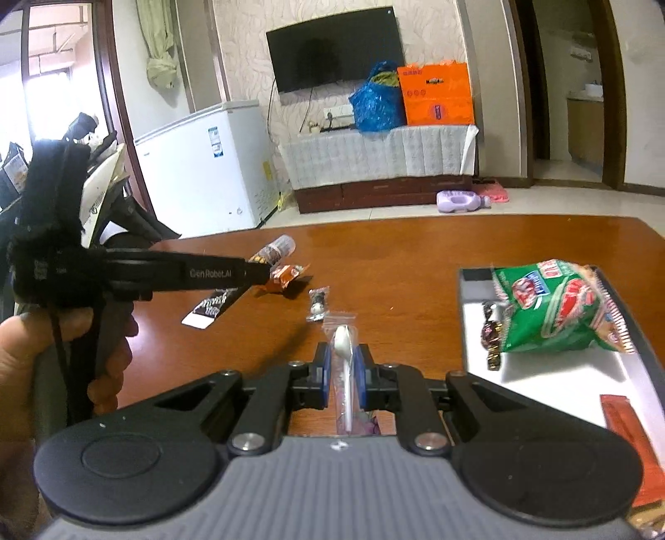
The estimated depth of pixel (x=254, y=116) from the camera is seven feet.
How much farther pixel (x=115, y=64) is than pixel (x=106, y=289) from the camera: four feet.
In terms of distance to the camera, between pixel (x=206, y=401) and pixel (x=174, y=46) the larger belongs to pixel (x=174, y=46).
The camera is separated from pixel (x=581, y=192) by six feet.
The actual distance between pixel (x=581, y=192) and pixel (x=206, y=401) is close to nine feet.
